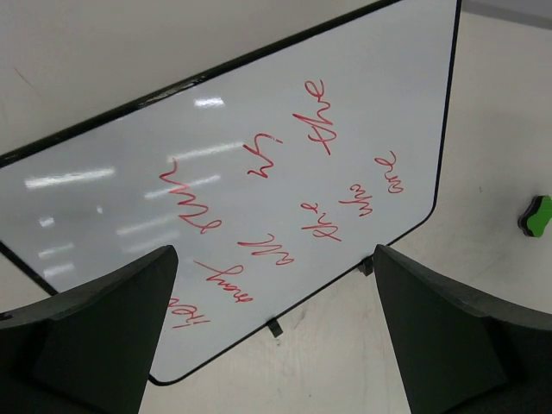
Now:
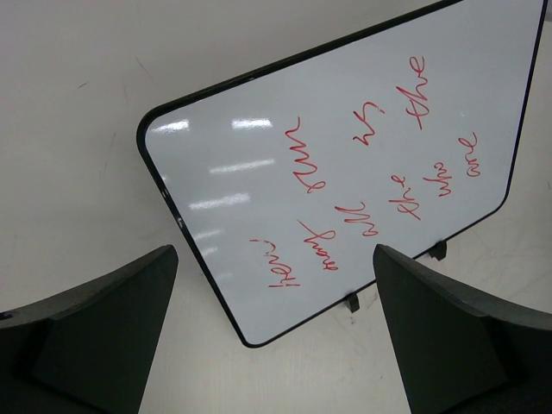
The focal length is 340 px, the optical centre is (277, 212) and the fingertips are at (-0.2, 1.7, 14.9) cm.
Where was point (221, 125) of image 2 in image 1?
[73, 178]
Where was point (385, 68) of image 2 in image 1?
[275, 96]
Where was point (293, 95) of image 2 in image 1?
[162, 136]
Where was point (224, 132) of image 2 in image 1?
[79, 185]
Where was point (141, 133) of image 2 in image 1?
out of view
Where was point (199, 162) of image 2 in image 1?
[50, 221]
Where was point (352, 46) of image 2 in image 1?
[231, 75]
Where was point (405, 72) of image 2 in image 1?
[302, 97]
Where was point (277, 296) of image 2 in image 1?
[185, 334]
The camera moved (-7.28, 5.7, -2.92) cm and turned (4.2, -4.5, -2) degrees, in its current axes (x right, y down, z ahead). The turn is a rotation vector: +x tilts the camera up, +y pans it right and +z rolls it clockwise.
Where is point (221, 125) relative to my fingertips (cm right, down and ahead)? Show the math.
Same point in image 1: (73, 178)
Lens distortion: small
With the camera's turn undone = (73, 178) rotated by (-4.2, 4.5, 2) degrees = (109, 198)
Shift in x = 109 − 221 = -112 px
Pixels from centre = 109 − 277 = -168 px
Depth = (focal length × move right − pixels from centre × move ahead) / shift = (340 × (-7.28) − (-168) × (-2.92)) / (-112) = (-2475.2 − 490.56) / (-112) = -2965.76 / (-112) = 26.5 cm
Right of the camera = (x − centre x) × depth / focal length = (221 − 277) × 26.5 / 340 = -4.4 cm
Down from the camera = (y − centre y) × depth / focal length = (125 − 212) × 26.5 / 340 = -6.8 cm
Offset = (right, down, depth) − fingertips = (-4.4, -6.8, 26.5) − (-0.2, 1.7, 14.9) = (-4.2, -8.5, 11.6) cm
Between the fingers? no
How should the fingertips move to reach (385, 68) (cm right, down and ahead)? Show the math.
Same point in image 1: (275, 96)
Lens distortion: small
With the camera's turn undone = (275, 96) rotated by (-4.2, 4.5, 2) degrees = (305, 123)
Shift in x = 305 − 385 = -80 px
Pixels from centre = 305 − 277 = 28 px
Depth = (focal length × move right − pixels from centre × move ahead) / shift = (340 × (-7.28) − 28 × (-2.92)) / (-80) = (-2475.2 − (-81.76)) / (-80) = -2393.44 / (-80) = 29.9 cm
Right of the camera = (x − centre x) × depth / focal length = (385 − 277) × 29.9 / 340 = 9.5 cm
Down from the camera = (y − centre y) × depth / focal length = (68 − 212) × 29.9 / 340 = -12.7 cm
Offset = (right, down, depth) − fingertips = (9.5, -12.7, 29.9) − (-0.2, 1.7, 14.9) = (9.7, -14.4, 15.0) cm
Between the fingers? no
